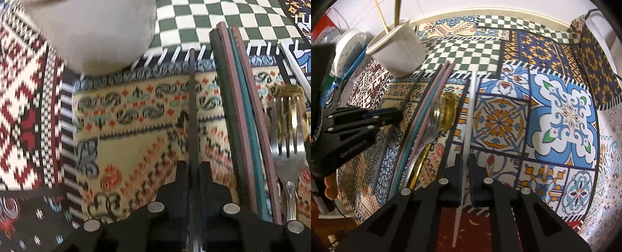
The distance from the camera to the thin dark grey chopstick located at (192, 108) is 133 millimeters.
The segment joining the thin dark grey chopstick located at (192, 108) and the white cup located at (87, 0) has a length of 91 millimeters.
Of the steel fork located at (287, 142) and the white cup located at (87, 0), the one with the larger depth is the steel fork.
